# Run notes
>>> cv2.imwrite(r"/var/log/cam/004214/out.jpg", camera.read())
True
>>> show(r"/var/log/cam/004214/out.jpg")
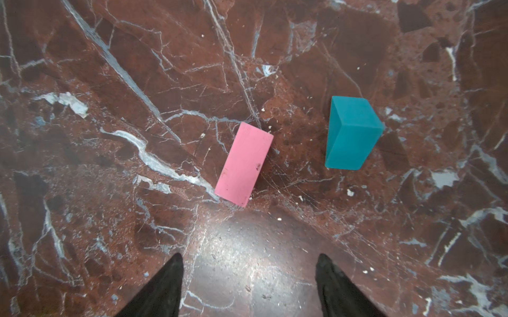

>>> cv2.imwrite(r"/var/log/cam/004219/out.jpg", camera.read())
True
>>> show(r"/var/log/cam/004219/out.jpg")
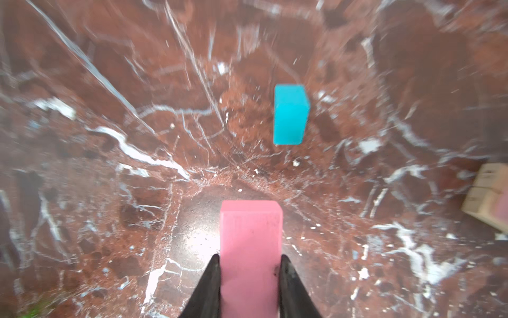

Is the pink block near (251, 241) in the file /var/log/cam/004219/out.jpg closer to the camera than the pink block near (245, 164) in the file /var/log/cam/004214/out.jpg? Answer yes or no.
Yes.
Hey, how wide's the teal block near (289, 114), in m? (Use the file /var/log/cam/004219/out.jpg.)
0.032 meters.
